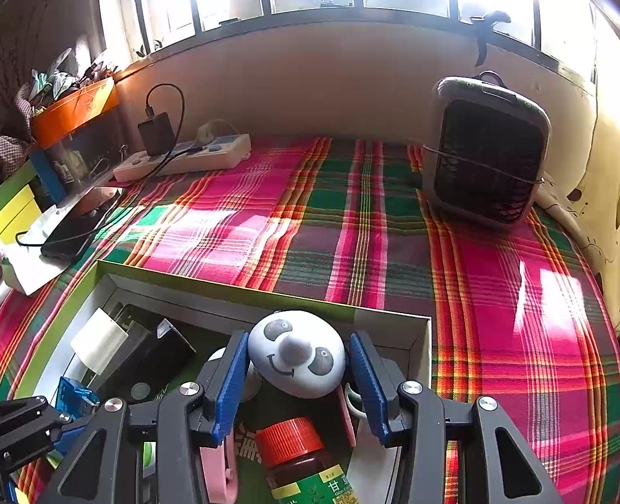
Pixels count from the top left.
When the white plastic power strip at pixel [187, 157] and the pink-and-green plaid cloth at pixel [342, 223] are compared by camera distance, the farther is the white plastic power strip.
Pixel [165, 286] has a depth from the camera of 15.5 cm.
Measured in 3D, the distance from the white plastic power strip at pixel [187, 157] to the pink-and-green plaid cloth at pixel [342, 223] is 25.4 cm.
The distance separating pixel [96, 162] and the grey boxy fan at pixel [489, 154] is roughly 68.4 cm.
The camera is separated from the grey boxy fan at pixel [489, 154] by 17.5 cm.
